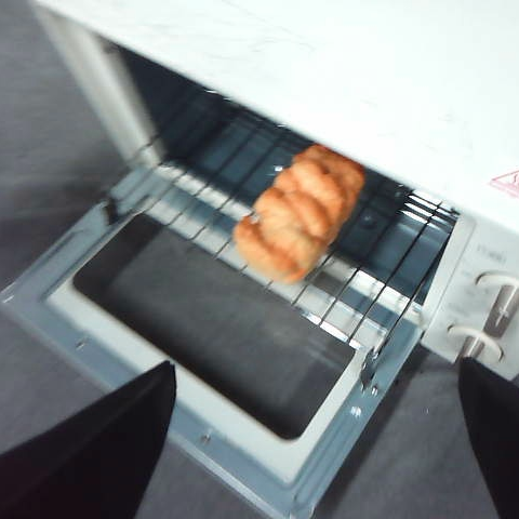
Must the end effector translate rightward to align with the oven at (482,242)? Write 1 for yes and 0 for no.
1
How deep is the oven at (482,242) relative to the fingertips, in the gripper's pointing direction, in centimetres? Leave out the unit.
11.2
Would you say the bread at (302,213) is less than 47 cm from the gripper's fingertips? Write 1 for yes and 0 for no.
1
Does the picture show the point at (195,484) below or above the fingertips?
below
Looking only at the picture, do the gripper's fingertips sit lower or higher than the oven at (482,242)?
lower
